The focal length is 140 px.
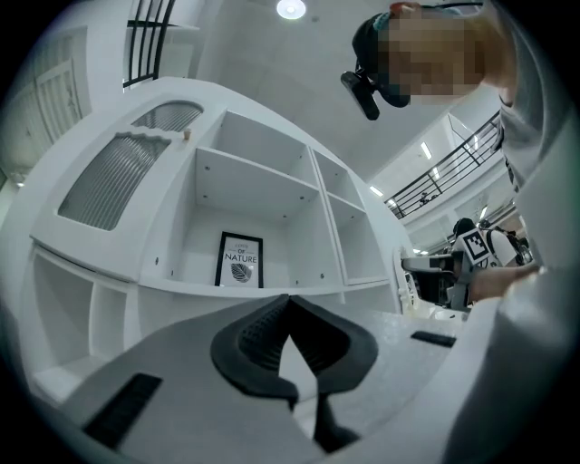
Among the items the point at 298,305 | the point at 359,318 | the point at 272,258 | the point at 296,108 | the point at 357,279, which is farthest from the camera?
the point at 296,108

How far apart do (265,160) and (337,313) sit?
71.3 centimetres

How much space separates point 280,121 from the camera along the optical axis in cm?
127.2

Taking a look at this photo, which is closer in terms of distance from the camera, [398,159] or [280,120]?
[280,120]

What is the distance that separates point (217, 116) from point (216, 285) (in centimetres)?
55.7

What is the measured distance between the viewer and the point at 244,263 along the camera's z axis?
0.45 metres

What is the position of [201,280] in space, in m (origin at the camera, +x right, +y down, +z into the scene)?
(-0.266, 0.151, 0.362)

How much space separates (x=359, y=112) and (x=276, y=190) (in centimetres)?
506.7

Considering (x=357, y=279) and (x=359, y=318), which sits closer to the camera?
(x=359, y=318)

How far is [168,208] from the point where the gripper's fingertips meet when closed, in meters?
0.28

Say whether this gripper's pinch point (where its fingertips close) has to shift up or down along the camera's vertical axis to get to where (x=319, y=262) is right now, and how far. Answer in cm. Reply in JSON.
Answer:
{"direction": "down", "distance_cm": 3.9}

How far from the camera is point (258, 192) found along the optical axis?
436 mm

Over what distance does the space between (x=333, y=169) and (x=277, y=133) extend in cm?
36.2

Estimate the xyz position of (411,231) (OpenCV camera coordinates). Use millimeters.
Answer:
(3488, 17, 3144)

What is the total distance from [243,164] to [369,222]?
0.55 metres

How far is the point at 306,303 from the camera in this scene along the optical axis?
0.10m

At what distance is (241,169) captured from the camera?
1.147 feet

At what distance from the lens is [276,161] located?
65.4cm

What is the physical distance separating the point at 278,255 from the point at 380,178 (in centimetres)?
576.9

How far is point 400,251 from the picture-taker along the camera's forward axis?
113.0cm

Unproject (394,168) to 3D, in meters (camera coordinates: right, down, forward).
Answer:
(3.856, -2.308, 4.040)

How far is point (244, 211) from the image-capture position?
519mm

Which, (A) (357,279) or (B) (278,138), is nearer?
(A) (357,279)

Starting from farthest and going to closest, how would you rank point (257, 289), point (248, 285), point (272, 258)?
point (272, 258), point (248, 285), point (257, 289)

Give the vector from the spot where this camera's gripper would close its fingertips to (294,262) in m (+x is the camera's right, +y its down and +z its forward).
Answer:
(0.010, 0.065, 0.397)

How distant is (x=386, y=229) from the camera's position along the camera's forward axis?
132.5 cm

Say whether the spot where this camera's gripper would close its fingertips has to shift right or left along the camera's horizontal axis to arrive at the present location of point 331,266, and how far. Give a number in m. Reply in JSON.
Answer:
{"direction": "right", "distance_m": 0.104}
